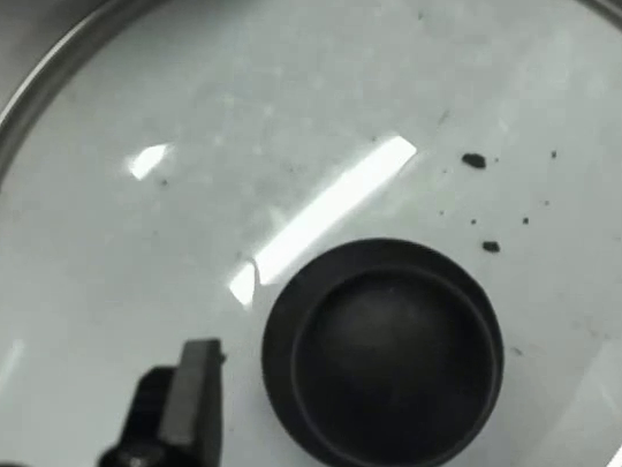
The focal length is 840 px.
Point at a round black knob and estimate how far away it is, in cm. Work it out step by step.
Location: (384, 347)
Opposite edges: (263, 358), (502, 358)
Size in pixels = 502 - 263 = 239 px
Physical size: about 5.6 cm
Distance from the camera = focal length * physical size / size in pixels = 840 * 5.6 / 239 = 19.7 cm
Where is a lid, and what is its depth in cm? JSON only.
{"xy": [378, 76], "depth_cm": 24.9}
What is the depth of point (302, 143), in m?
0.249
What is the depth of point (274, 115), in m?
0.250
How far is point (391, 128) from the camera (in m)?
0.248
